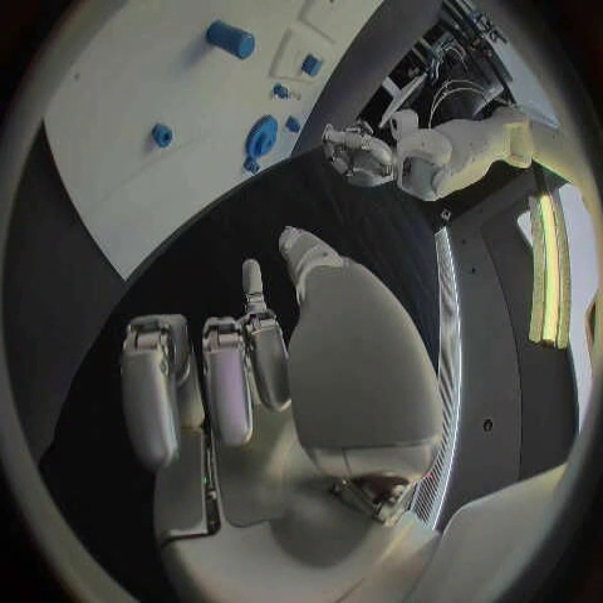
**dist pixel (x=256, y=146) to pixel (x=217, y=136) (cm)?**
Approx. 7.5 cm.

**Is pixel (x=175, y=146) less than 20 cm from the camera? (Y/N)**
Y.

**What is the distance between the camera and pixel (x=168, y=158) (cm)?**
Approx. 11.3 cm.

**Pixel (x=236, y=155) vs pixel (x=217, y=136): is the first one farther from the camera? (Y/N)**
Y.

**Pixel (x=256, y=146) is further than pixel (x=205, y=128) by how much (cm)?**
Approx. 8.4 cm.

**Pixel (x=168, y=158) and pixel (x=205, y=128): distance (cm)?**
Approx. 4.6 cm.

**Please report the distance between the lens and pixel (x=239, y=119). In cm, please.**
Approx. 15.5 cm.

